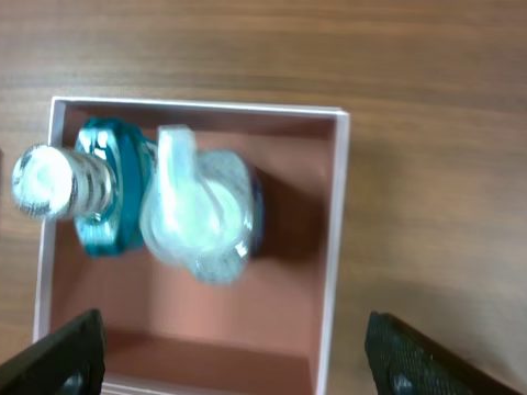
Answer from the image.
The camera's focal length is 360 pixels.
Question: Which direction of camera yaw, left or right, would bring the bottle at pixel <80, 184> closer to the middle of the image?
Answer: left

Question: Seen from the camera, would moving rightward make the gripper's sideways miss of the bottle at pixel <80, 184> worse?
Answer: yes

